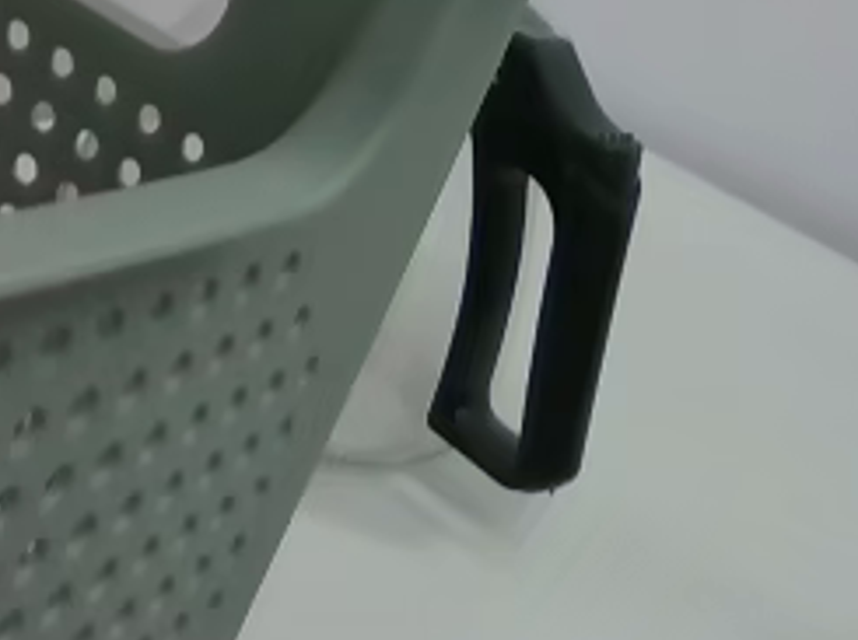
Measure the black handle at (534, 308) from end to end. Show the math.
True span ≈ 10.7 cm
Edges: (508, 486), (574, 46)
Apparent span = sqrt((574 - 508)^2 + (486 - 46)^2) = 445 px
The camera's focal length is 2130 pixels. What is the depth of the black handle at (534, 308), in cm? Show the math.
Distance = focal length * true span / apparent span = 2130 * 10.7 / 445 = 51.2 cm
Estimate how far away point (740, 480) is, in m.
0.641
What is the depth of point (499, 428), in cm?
53.1
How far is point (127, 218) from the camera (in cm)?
21.3
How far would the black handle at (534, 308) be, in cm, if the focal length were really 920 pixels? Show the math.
Distance = focal length * true span / apparent span = 920 * 10.7 / 445 = 22.1 cm
